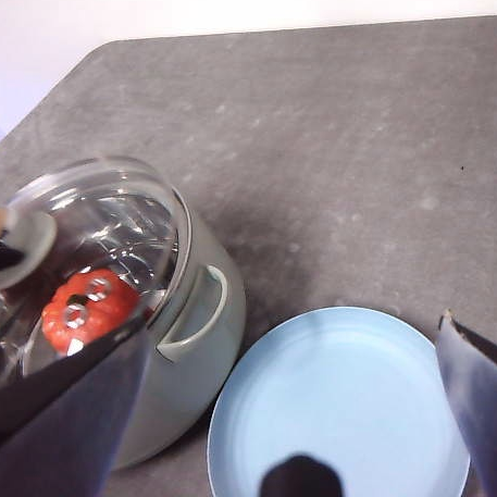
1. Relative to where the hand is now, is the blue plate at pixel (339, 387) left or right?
right
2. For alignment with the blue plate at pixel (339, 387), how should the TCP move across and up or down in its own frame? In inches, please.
1.5 in right, 7.6 in down
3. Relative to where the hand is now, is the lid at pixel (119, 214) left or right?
left
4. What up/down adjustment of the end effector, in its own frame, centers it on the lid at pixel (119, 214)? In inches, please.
3.3 in down
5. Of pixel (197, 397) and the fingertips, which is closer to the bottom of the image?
pixel (197, 397)
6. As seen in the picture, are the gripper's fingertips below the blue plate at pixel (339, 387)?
no
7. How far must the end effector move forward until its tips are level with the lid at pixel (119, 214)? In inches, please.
approximately 13.3 in
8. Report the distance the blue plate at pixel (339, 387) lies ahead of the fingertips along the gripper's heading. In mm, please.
approximately 217 mm
